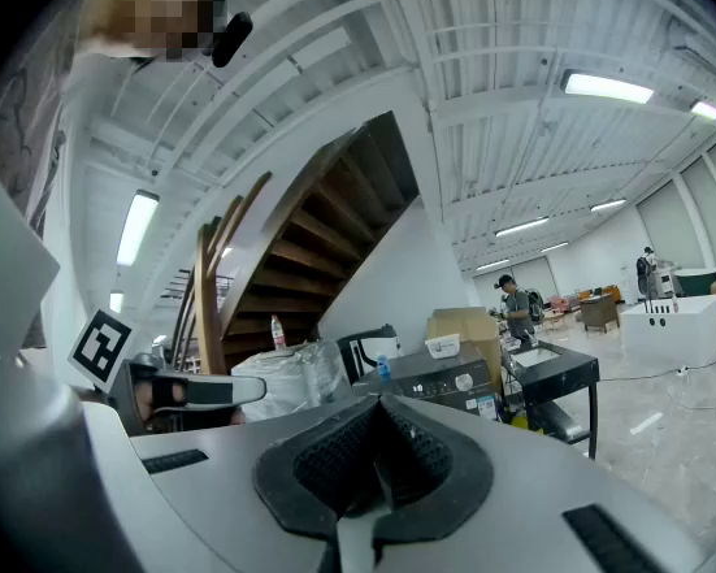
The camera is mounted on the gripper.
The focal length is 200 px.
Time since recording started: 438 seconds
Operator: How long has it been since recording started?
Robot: It has been 438 seconds since recording started.
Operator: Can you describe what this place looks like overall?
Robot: It is a bright indoor space with white walls, a ribbed white ceiling and a shiny pale floor, seen through a wide-angle lens above a gripper. A staircase rises beside a plastic-wrapped bundle and some boxes, while people stand among tables and furniture on the right.
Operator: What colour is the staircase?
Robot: The staircase is brown.
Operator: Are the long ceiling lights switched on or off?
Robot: The ceiling lights are switched on.
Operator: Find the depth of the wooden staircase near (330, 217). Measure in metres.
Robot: Approximately 1.68 m.
